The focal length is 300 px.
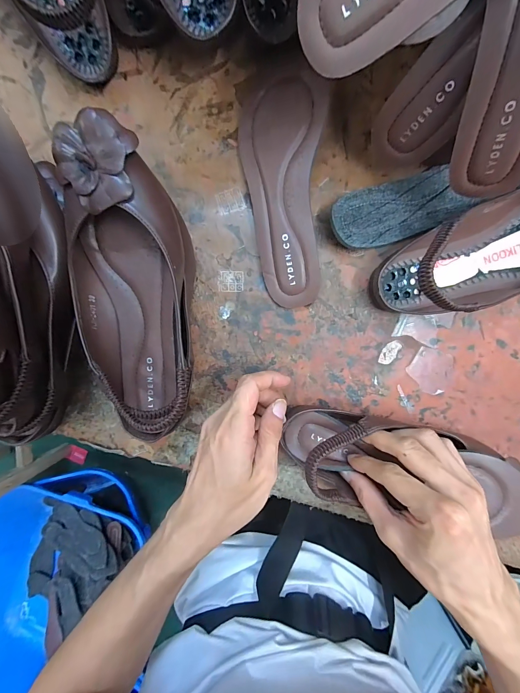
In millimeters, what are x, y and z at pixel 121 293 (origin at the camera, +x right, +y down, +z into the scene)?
(-122, -46, 264)

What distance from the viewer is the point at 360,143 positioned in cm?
29.2

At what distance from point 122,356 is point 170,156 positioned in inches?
7.89

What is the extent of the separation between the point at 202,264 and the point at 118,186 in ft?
0.335

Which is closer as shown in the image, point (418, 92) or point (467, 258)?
point (418, 92)

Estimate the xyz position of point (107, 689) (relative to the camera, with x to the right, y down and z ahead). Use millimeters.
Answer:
(-133, 299, 251)

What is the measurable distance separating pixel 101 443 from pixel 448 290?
0.388 metres

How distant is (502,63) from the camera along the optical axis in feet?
0.593

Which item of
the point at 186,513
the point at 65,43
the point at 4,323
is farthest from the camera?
the point at 65,43

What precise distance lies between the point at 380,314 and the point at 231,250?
16.4 cm

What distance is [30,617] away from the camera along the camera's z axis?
0.980 meters

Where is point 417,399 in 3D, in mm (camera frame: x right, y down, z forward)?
(164, 56, 310)

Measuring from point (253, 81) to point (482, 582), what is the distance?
45.5 centimetres

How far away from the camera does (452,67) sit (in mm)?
200

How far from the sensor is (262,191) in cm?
28.4

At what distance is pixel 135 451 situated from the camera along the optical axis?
1.036ft

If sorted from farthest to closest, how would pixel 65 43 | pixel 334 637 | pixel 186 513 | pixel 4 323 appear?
1. pixel 334 637
2. pixel 65 43
3. pixel 186 513
4. pixel 4 323

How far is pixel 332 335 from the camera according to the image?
306 millimetres

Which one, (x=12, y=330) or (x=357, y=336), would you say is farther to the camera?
(x=357, y=336)

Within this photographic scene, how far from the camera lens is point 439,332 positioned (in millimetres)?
306

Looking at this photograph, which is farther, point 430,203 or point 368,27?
point 430,203

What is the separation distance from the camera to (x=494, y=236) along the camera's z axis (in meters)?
0.294

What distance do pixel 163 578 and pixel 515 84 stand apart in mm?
411
